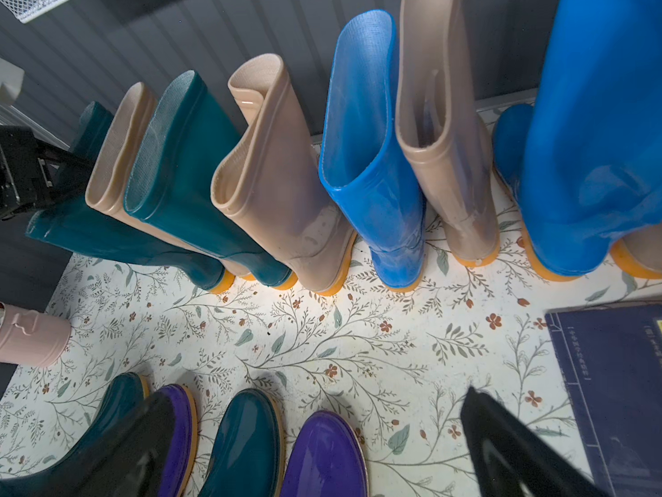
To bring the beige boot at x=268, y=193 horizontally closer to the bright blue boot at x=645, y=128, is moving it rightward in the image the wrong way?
no
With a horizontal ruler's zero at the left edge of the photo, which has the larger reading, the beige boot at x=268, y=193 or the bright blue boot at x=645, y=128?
the bright blue boot
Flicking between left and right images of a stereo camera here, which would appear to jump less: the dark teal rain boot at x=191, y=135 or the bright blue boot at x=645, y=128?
the dark teal rain boot
